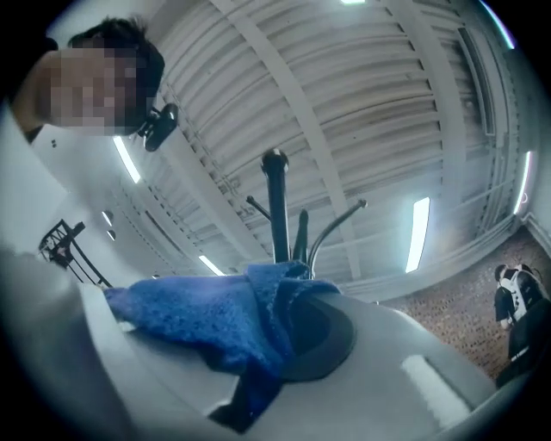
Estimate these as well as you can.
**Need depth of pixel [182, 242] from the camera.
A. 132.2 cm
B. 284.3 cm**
B

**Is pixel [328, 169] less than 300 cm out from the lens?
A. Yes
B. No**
A

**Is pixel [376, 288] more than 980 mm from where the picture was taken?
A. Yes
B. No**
A

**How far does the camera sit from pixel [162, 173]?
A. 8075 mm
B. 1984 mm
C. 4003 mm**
B

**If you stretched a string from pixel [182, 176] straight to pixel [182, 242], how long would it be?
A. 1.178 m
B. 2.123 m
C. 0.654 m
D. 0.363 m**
B

